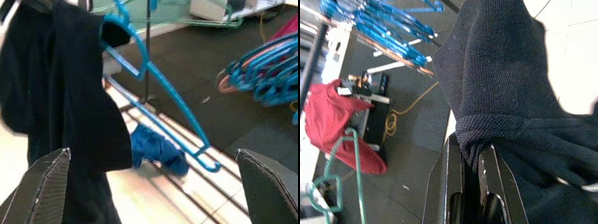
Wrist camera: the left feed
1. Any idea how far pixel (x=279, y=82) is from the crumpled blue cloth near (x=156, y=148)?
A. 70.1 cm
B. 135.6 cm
A
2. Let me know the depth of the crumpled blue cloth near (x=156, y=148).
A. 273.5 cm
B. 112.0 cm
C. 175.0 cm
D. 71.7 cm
B
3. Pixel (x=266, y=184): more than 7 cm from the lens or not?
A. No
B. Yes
B
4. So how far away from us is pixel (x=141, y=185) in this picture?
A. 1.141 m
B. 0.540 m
A
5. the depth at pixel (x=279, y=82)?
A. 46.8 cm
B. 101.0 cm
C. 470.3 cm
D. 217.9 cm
A
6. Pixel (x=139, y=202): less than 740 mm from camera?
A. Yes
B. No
B
